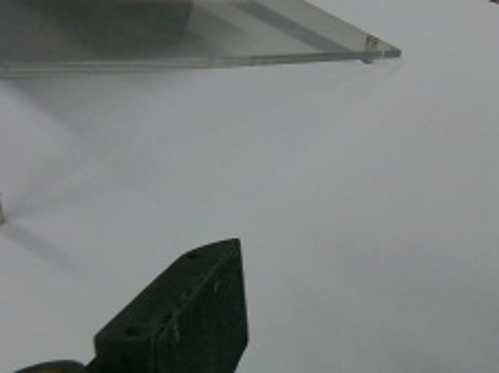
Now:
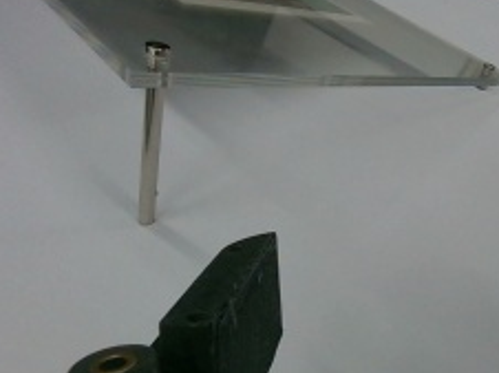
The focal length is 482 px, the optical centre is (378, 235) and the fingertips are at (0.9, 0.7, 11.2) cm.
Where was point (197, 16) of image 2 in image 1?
[32, 2]
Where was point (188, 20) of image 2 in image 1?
[23, 8]
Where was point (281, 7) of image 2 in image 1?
out of view
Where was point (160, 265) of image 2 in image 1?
[17, 271]
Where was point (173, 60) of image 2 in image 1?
out of view
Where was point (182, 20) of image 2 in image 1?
[14, 8]
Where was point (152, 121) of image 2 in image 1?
out of view
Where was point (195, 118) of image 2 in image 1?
[47, 108]
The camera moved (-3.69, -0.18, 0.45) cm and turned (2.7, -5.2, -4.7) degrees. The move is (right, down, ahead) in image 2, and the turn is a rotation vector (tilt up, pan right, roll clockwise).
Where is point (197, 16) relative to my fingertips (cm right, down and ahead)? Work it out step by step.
Match in image 1: (32, 2)
Lens distortion: small
Corrected for the turn = (32, 2) rotated by (-2.7, 5.2, 4.7) degrees = (118, 18)
Disparity in x = 118 - 197 = -79 px
Pixels from centre = 118 - 378 = -260 px
Depth = (focal length * move right - pixels from centre * move ahead) / disparity = (482 * (-3.69) - (-260) * 0.45) / (-79) = (-1778.58 - (-117)) / (-79) = -1661.58 / (-79) = 21.0 cm
Right of the camera = (x - centre x) * depth / focal length = (197 - 378) * 21.0 / 482 = -7.9 cm
Down from the camera = (y - centre y) * depth / focal length = (16 - 235) * 21.0 / 482 = -9.5 cm
From the fingertips = (right, down, depth) - fingertips = (-7.9, -9.5, 21.0) - (0.9, 0.7, 11.2) = (-8.8, -10.2, 9.8) cm
Between the fingers? no
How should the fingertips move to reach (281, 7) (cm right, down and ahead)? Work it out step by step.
Match in image 1: out of view, so can't triangulate
Depth by eye ≈ 27.5 cm
Right of the camera = (x - centre x) * depth / focal length = (281 - 378) * 27.5 / 482 = -5.5 cm
Down from the camera = (y - centre y) * depth / focal length = (7 - 235) * 27.5 / 482 = -13.0 cm
From the fingertips = (right, down, depth) - fingertips = (-5.5, -13.0, 27.5) - (0.9, 0.7, 11.2) = (-6.4, -13.7, 16.3) cm
Between the fingers? no
